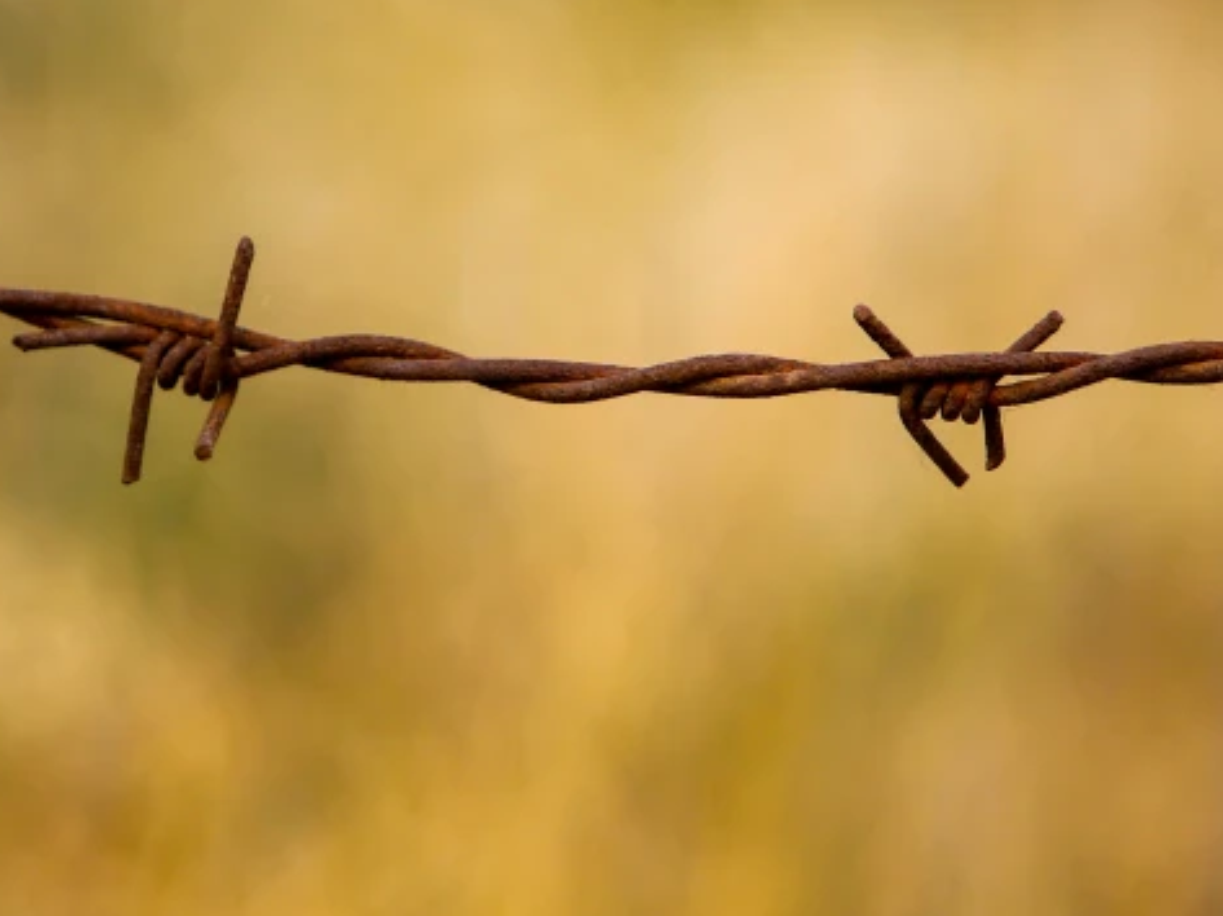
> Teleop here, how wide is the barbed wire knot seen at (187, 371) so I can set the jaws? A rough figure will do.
about 3 centimetres
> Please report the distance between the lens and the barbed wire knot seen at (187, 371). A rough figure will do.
about 29 centimetres
